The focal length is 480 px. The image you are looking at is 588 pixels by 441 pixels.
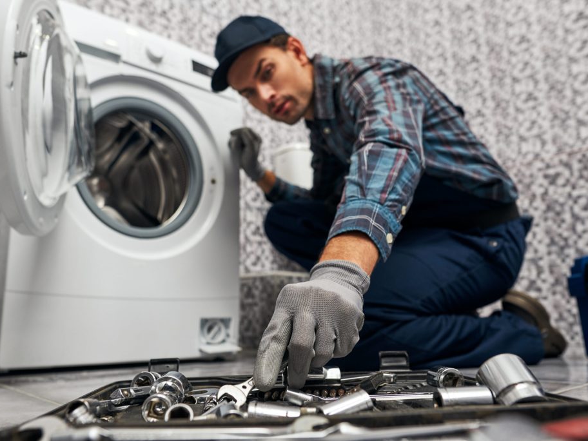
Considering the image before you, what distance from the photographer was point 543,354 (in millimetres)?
1230

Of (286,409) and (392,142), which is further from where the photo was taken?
(392,142)

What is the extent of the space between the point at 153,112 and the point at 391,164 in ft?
2.50

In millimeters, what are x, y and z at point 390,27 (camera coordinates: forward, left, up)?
(2591, -519, 1041)

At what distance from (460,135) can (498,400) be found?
0.96 meters

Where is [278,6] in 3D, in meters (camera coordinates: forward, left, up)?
(2.37, 0.08, 1.06)

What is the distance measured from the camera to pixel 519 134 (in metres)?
1.94

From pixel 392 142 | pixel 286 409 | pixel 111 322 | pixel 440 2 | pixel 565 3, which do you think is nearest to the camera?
pixel 286 409

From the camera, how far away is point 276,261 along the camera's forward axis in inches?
82.2

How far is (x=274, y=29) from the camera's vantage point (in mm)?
1335

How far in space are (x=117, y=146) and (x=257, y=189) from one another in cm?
69

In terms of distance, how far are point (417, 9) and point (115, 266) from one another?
2.01 m

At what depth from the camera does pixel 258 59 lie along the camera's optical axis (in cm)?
134

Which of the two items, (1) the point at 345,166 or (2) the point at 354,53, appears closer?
(1) the point at 345,166

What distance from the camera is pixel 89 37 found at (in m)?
1.28

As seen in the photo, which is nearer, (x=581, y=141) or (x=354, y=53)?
(x=581, y=141)

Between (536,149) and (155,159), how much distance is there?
4.71 feet

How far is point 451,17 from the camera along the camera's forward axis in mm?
2269

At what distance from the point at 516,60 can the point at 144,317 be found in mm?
1748

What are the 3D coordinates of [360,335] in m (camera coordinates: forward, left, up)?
(1.14, -0.16, -0.27)

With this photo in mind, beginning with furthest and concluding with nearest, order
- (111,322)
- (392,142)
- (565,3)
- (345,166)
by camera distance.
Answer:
(565,3) > (345,166) > (111,322) > (392,142)

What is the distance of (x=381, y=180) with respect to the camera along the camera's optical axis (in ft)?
2.96

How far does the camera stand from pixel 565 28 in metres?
1.84
